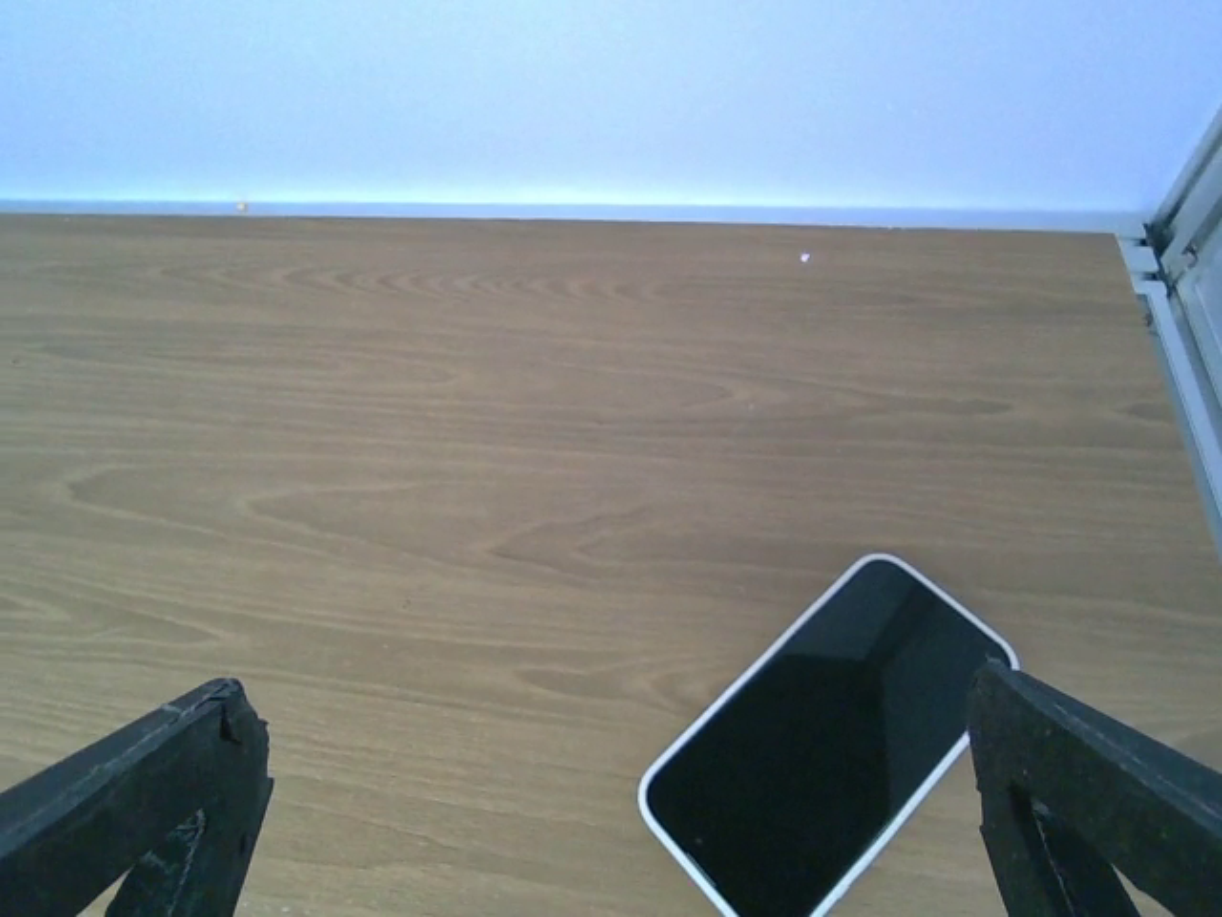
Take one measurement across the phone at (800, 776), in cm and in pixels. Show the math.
True span ~ 15.1 cm
Edges: (695, 882), (966, 610)
Apparent span = sqrt((966 - 695)**2 + (882 - 610)**2) = 384 px
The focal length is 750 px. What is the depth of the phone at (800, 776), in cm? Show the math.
Depth = focal length * true span / apparent span = 750 * 15.1 / 384 = 29.5 cm
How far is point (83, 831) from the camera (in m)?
0.063
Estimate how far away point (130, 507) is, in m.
0.392
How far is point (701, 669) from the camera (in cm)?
31.4
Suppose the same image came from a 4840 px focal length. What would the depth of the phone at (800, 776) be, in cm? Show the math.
Depth = focal length * true span / apparent span = 4840 * 15.1 / 384 = 190.3 cm
